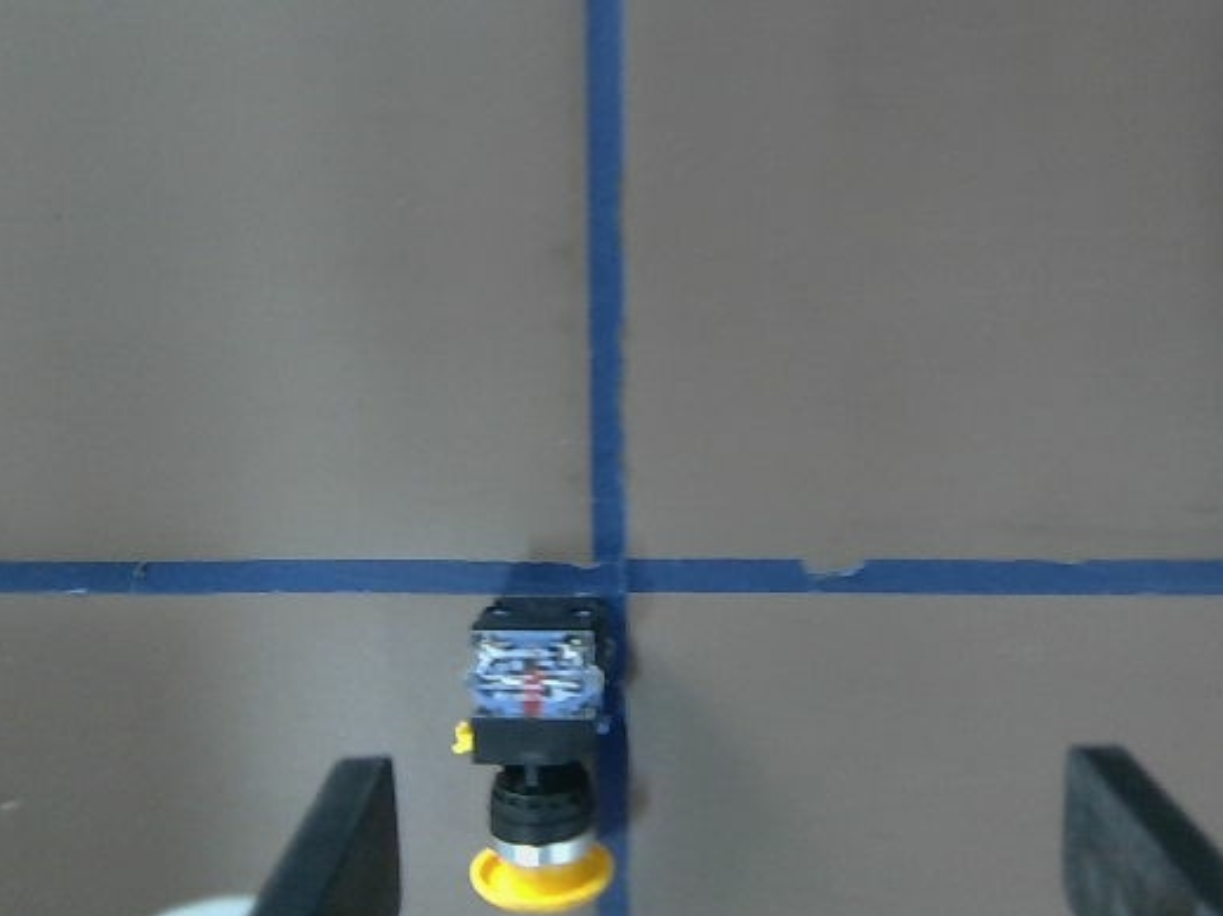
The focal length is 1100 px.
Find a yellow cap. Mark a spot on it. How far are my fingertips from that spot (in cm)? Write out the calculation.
Where the fingertips would meet: pixel (724, 776), depth ~ 16.0 cm
Yellow cap: pixel (513, 886), depth ~ 33.2 cm
Forward = object depth - fingertip depth = 33.2 - 16.0 = 17.2 cm
Right of the fingertips ~ -5.1 cm
Down from the fingertips ~ 9.5 cm
Distance = sqrt(forward**2 + right**2 + down**2) = sqrt(17.2**2 + (-5.1)**2 + 9.5**2) = 20.3 cm
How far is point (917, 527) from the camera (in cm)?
34.0
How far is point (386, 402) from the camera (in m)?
0.349
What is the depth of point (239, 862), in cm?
38.1
